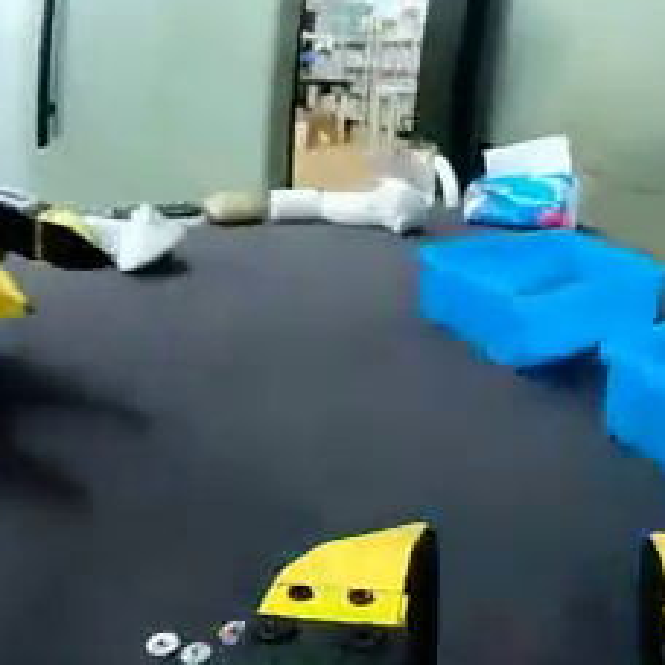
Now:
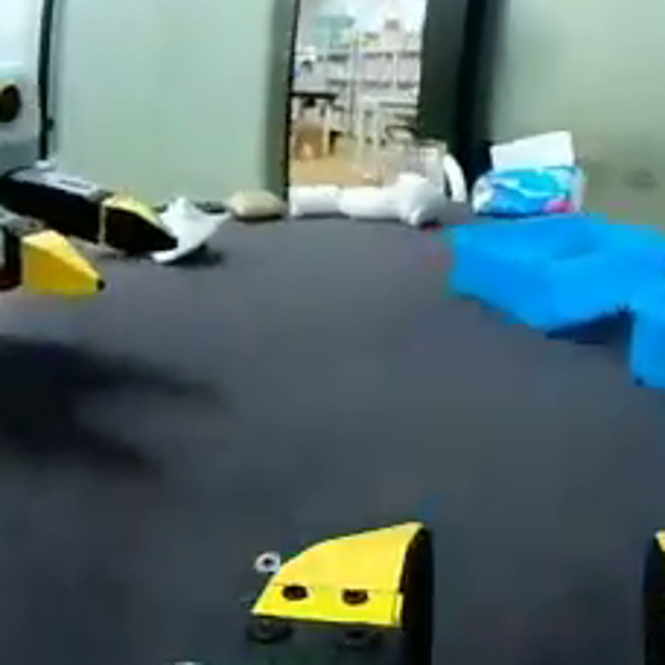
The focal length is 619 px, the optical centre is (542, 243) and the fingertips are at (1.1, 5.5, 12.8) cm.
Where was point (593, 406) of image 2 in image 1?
[564, 458]
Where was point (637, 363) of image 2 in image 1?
[611, 417]
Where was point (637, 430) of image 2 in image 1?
[611, 485]
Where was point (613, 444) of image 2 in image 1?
[587, 498]
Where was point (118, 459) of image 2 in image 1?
[59, 479]
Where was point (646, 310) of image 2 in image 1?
[622, 358]
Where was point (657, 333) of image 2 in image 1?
[634, 387]
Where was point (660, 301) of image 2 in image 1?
[640, 349]
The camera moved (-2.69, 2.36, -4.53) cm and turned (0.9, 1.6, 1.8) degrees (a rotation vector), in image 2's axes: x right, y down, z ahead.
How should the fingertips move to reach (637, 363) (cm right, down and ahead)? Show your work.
Match in image 1: (611, 417)
Lens distortion: small
With the camera's turn undone = (611, 417) rotated by (-0.9, -1.6, -1.8) degrees = (599, 425)
Parallax in y = 425 − 363 = 62 px
Pixels from centre = 425 − 243 = 182 px
Depth = (focal length × move down − pixels from centre × move ahead) ÷ parallax = (619 × 2.36 − 182 × (-4.53)) ÷ 62 = (1460.84 − (-824.46)) ÷ 62 = 2285.3 ÷ 62 = 36.9 cm
Right of the camera ≈ 5.8 cm
Down from the camera ≈ 7.3 cm
From the fingertips = (right, down, depth) − fingertips = (5.8, 7.3, 36.9) − (1.1, 5.5, 12.8) = (4.7, 1.8, 24.1) cm
Between the fingers? no
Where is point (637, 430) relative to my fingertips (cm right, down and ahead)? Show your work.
Match in image 1: (611, 485)
Lens distortion: too large to triangulate
Estimated depth ≈ 31.4 cm
Right of the camera ≈ 5.0 cm
Down from the camera ≈ 9.9 cm
From the fingertips = (right, down, depth) − fingertips = (5.0, 9.9, 31.4) − (1.1, 5.5, 12.8) = (3.9, 4.4, 18.6) cm
Between the fingers? no
